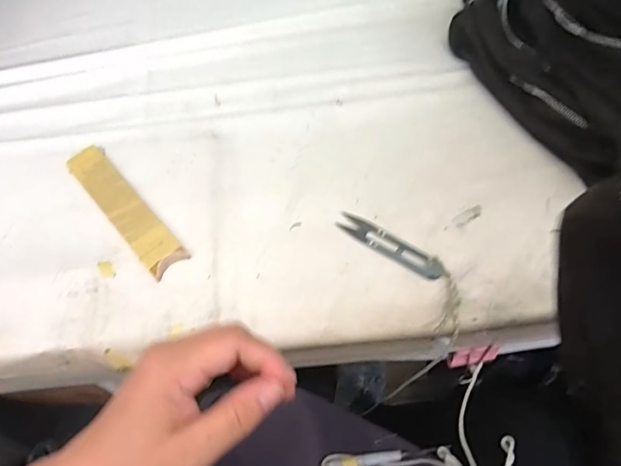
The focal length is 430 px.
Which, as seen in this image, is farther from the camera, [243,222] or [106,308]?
[243,222]

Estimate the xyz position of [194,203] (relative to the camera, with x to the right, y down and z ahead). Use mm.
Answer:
(-111, -28, 404)

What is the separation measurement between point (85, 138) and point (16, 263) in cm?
16.3

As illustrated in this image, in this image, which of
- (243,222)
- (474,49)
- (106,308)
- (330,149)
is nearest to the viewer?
(106,308)

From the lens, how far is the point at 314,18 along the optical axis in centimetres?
57.4

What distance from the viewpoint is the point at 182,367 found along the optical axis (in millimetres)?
216

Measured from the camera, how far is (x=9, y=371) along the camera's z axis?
1.101 ft

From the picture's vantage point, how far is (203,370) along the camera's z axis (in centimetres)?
22.0

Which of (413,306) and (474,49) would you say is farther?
(474,49)

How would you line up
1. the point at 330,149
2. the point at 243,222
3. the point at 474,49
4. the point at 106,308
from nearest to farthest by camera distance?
1. the point at 106,308
2. the point at 243,222
3. the point at 330,149
4. the point at 474,49

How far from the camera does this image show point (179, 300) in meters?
0.356

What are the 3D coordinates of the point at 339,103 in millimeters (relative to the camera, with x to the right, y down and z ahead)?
(33, -149, 495)

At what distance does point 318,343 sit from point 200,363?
15.4 cm

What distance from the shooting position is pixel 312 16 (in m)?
0.577

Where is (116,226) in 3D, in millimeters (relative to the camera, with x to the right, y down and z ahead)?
(-181, -6, 389)

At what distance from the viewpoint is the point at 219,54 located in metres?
0.536

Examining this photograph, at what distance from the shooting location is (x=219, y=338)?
224mm

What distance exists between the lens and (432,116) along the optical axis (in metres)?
0.483

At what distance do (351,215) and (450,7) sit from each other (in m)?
0.344

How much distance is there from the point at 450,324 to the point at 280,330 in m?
0.141

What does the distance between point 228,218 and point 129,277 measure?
4.05 inches

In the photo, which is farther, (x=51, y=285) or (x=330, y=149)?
(x=330, y=149)

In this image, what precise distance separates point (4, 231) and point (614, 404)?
1.582 ft
